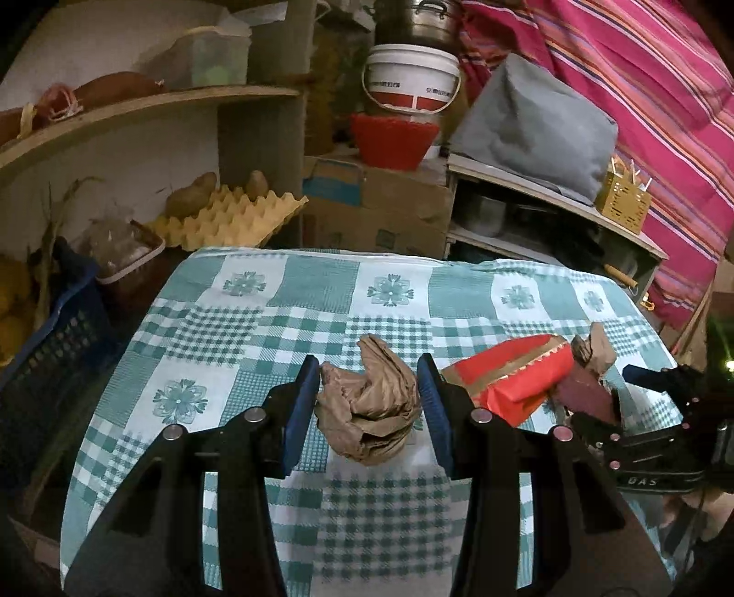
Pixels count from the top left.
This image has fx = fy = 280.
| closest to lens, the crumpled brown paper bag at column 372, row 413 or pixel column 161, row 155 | crumpled brown paper bag at column 372, row 413 |
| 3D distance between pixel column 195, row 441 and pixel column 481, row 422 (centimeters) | 8 |
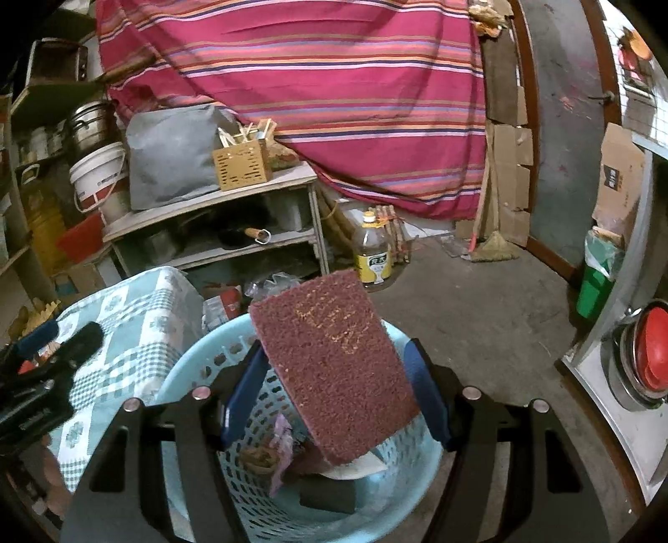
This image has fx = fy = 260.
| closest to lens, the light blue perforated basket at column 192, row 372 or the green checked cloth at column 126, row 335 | light blue perforated basket |
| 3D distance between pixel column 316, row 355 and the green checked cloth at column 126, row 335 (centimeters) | 37 |
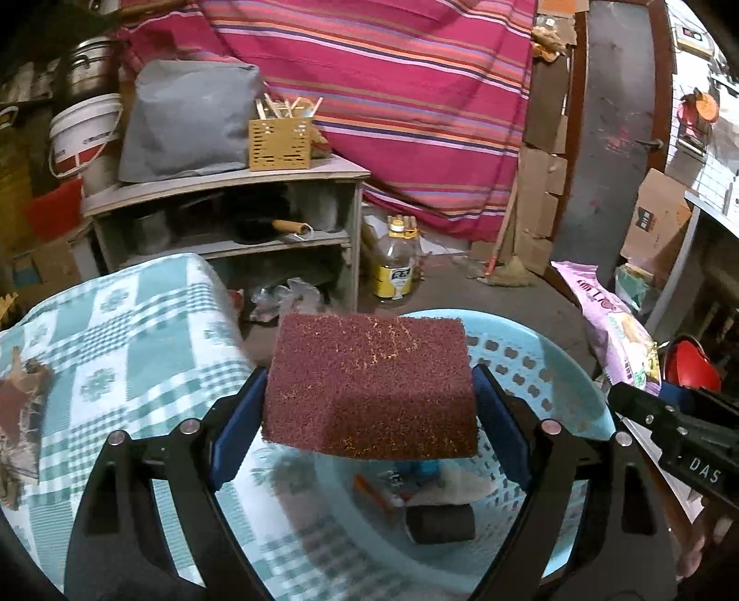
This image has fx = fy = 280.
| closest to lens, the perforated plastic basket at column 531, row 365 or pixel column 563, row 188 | perforated plastic basket at column 531, row 365 |
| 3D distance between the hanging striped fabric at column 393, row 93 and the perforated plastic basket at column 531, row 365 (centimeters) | 103 |
